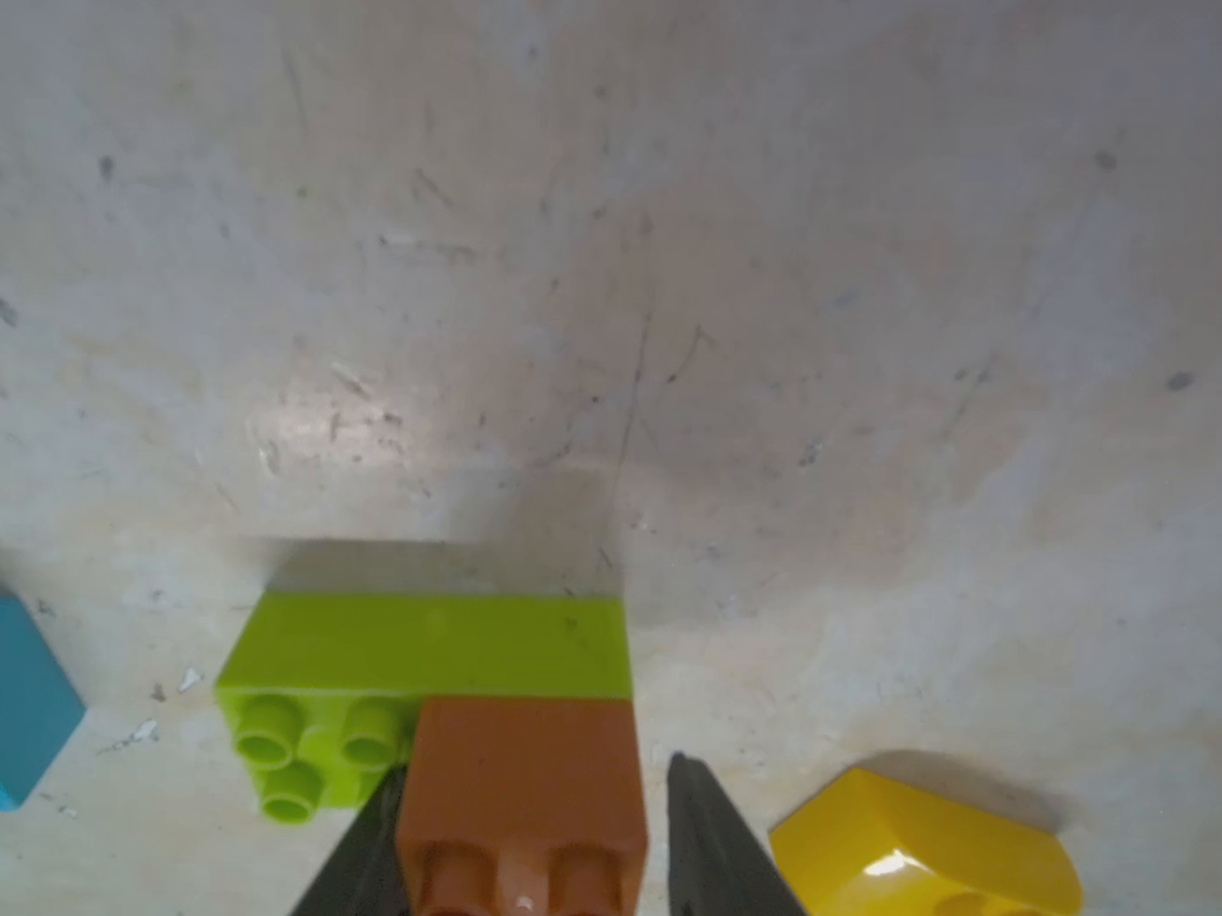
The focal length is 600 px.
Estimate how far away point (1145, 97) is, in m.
0.066
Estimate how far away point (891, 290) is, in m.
0.077
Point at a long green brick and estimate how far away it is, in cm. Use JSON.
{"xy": [336, 663], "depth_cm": 9.1}
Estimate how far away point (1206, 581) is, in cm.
10.2
